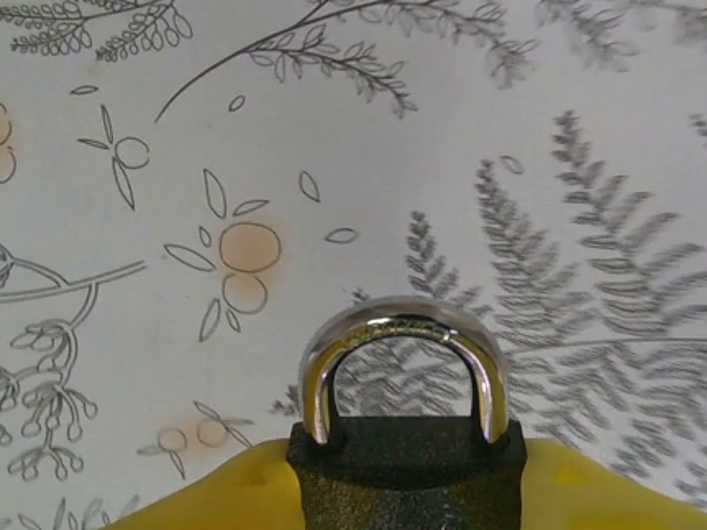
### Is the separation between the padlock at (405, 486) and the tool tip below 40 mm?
yes

